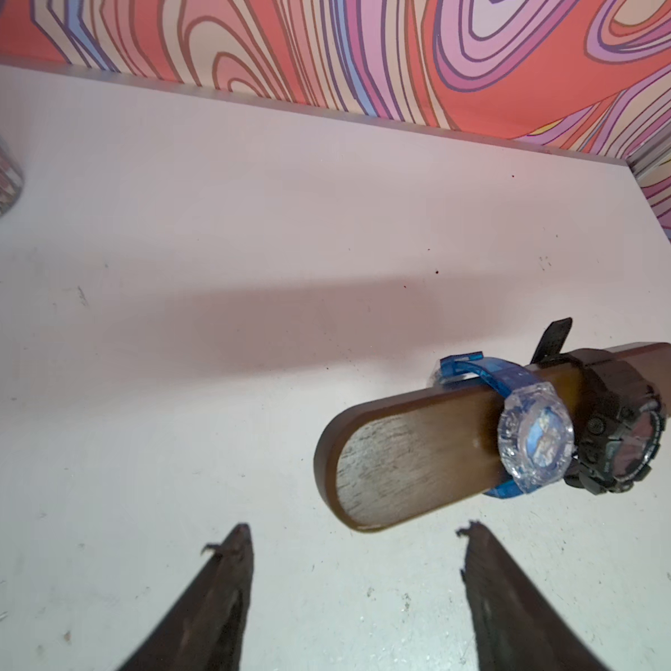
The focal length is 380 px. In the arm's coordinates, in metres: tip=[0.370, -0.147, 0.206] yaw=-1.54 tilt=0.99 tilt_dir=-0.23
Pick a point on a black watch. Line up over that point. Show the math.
Black watch: at (619, 436)
Spot straight below the gripper: (250, 539)
Gap right in the picture ≈ 0.147 m
Gap up in the picture ≈ 0.041 m
Picture right, in the arm's axes = (cos(yaw), sin(yaw)) = (cos(-1.54), sin(-1.54)) = (0.031, -1.000)
Picture up, in the arm's axes = (-sin(yaw), cos(yaw)) = (1.000, 0.031)
Move = gap right × picture right + gap up × picture up = 0.147 × (0.031, -1.000) + 0.041 × (1.000, 0.031) = (0.046, -0.146) m
New position = tip + move = (0.370, -0.147) + (0.046, -0.146) = (0.416, -0.293) m
Length of the move = √(0.046² + (-0.146)²) = 0.153 m
Already lined up (within 0.02 m)? 0.153 ≥ 0.02, so no
